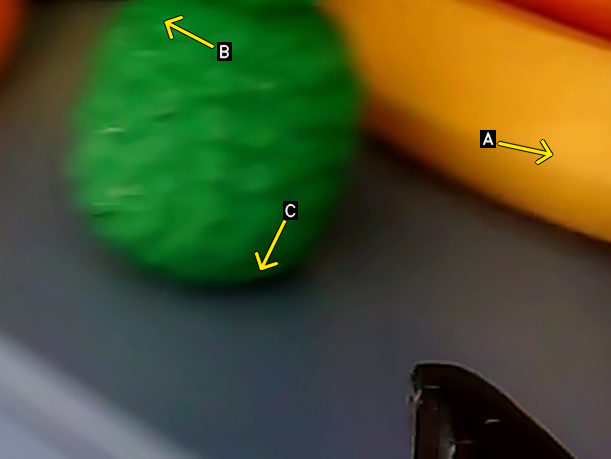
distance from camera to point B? 179 millimetres
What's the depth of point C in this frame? 188 millimetres
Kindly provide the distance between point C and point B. 38 millimetres
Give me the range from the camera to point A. 203 millimetres
